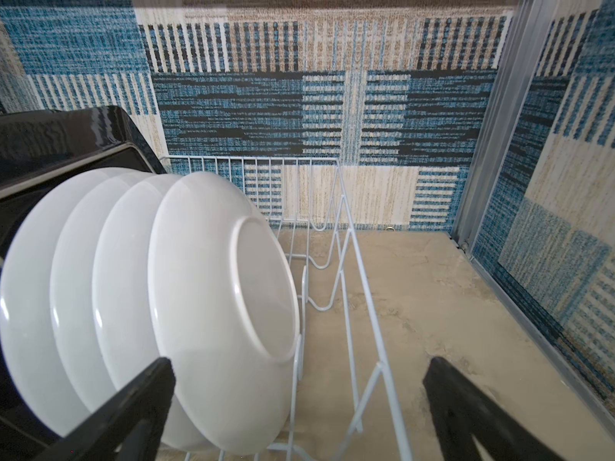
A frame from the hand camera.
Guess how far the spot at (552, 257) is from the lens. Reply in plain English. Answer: Relative to the camera, the spot at (552, 257) sits at a depth of 34.8 cm.
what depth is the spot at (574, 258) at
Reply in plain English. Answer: The photo places the spot at (574, 258) at a depth of 32.0 cm.
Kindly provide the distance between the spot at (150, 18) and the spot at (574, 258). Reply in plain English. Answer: The spot at (150, 18) and the spot at (574, 258) are 65.7 cm apart.
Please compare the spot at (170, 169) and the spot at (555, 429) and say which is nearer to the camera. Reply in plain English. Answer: Of the spot at (170, 169) and the spot at (555, 429), nearest the camera position is the spot at (555, 429).
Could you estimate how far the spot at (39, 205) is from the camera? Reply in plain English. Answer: The camera sees the spot at (39, 205) at a depth of 14.8 cm.
